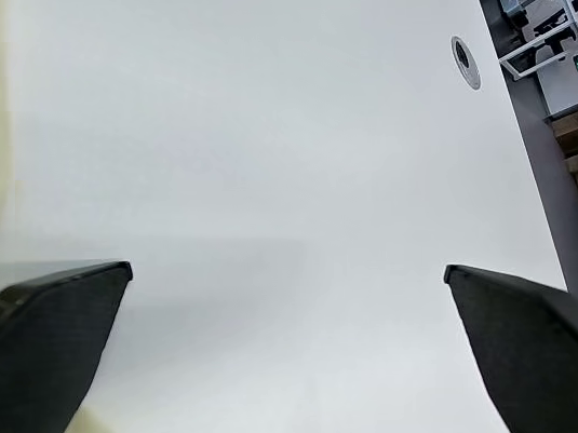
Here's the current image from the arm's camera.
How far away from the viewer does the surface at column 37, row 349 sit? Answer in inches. 2.3 in
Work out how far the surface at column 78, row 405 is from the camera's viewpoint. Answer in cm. 7.2 cm
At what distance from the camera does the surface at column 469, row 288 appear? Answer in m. 0.087 m
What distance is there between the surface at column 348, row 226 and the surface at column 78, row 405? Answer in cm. 12.7 cm
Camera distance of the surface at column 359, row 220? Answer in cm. 17.0 cm
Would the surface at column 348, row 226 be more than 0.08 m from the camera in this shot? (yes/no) yes
